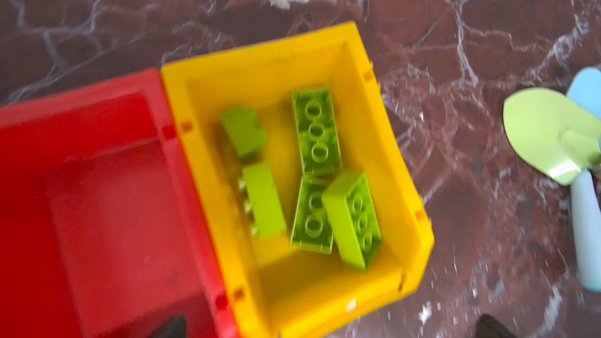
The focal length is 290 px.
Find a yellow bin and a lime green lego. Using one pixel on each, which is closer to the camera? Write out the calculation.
Yellow bin: pixel (295, 293), depth ≈ 22.9 cm
Lime green lego: pixel (347, 197), depth ≈ 20.4 cm
Depths: 20.4 < 22.9
Answer: lime green lego
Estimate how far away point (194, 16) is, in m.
0.25
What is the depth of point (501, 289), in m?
0.27
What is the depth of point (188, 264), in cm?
21.8
